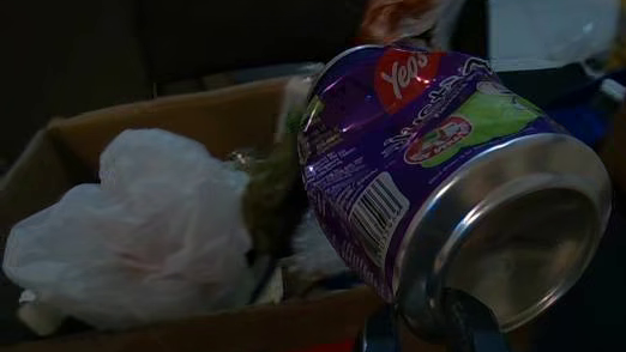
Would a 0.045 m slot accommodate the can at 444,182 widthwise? nope
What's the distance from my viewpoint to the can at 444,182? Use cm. Roughly 10.3 cm.
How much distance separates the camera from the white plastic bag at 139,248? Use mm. I'd estimate 328 mm.
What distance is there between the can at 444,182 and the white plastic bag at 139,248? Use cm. Roughly 28.5 cm.
